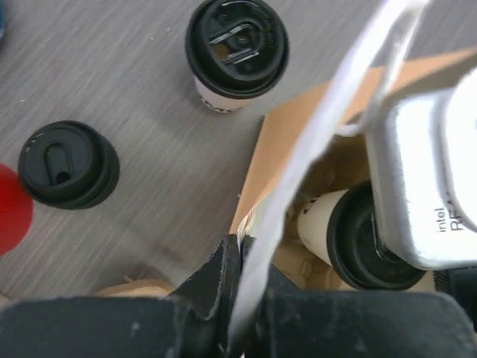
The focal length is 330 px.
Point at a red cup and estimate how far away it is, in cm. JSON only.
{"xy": [6, 206], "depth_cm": 29.5}
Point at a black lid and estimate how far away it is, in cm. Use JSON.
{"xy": [68, 164], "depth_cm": 30.9}
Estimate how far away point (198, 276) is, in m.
0.095
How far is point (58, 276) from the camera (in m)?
0.351
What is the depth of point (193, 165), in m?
0.378
